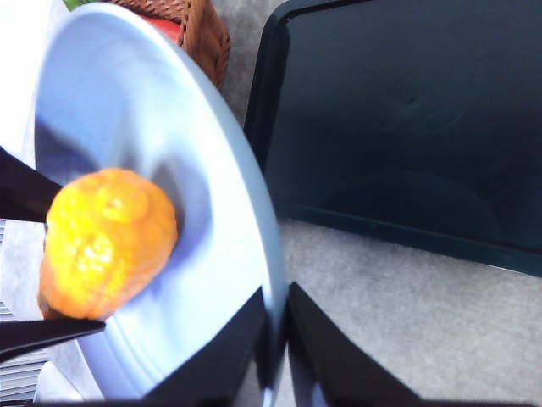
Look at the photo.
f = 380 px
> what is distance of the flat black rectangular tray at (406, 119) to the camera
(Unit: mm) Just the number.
233
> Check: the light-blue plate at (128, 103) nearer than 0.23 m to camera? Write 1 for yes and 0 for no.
1
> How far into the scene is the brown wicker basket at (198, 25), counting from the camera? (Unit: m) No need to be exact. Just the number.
0.28
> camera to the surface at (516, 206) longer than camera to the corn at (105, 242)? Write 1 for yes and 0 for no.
1
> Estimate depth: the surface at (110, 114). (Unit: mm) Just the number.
173
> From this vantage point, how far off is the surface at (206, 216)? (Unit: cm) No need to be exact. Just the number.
15
